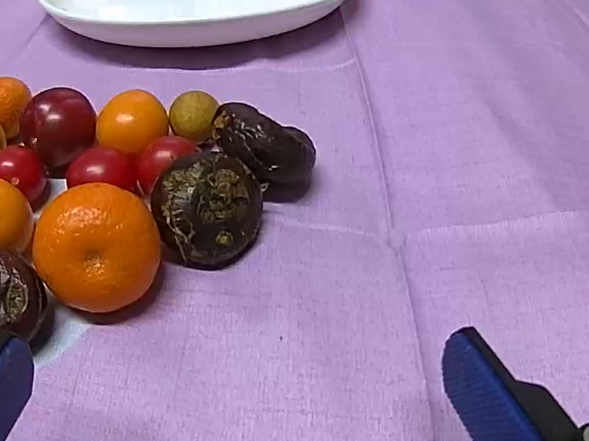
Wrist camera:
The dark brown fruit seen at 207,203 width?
Roughly 1.6 in.
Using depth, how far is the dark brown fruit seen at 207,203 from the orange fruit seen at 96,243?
Roughly 1.7 in.
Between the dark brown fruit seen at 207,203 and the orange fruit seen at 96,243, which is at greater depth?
The dark brown fruit.
